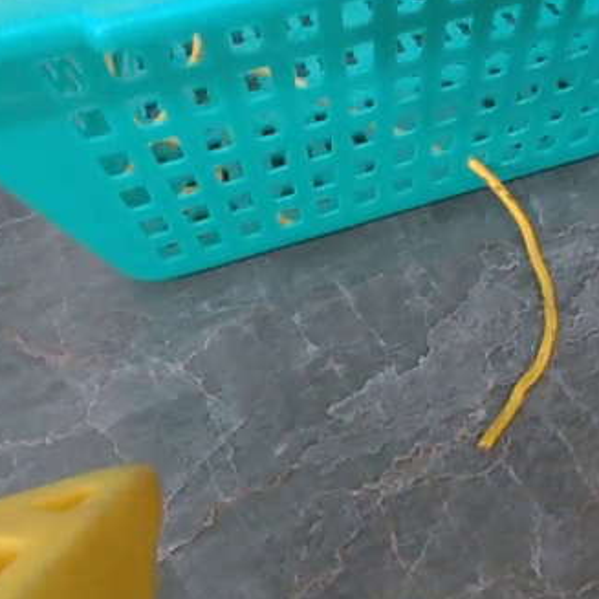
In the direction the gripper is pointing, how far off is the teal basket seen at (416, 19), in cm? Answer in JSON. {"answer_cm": 7.7}
